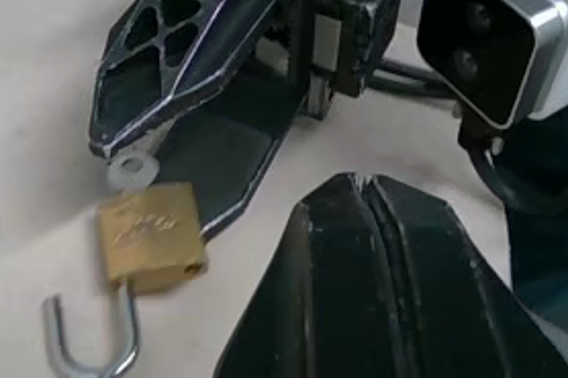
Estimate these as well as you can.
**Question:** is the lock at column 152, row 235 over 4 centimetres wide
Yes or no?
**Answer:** no

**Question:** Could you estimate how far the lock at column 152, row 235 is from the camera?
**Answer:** 20.1 centimetres

